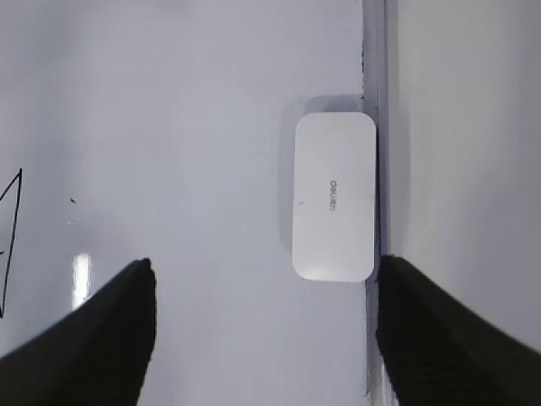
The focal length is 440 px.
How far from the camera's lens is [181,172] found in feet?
1.292

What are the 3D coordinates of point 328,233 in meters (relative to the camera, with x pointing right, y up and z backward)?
(0.044, -0.023, -0.337)

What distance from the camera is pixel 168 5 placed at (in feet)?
1.324

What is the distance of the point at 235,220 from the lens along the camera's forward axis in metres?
0.384

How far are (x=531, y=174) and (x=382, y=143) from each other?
11.7cm

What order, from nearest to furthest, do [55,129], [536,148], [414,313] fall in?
[414,313] < [536,148] < [55,129]

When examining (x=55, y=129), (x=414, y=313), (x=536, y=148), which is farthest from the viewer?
(x=55, y=129)

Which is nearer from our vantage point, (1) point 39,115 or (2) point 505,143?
(2) point 505,143

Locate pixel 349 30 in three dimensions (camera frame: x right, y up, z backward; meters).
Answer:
(0.066, 0.146, -0.374)

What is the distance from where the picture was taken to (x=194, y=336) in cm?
38.6

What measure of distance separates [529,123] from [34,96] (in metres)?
0.434

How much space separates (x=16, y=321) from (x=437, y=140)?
40.6 cm

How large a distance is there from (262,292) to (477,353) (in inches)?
12.17

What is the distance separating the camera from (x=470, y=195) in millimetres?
361

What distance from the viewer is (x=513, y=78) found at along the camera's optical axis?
1.177ft

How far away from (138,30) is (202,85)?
8.3cm

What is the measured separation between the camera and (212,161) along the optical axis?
0.390 meters

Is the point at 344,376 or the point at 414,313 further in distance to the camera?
the point at 344,376

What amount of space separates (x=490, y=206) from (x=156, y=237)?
28.0 centimetres

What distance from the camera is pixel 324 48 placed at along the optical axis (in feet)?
1.238

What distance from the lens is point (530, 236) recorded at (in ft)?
1.159

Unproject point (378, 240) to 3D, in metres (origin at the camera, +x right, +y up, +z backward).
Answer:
(0.088, -0.030, -0.363)
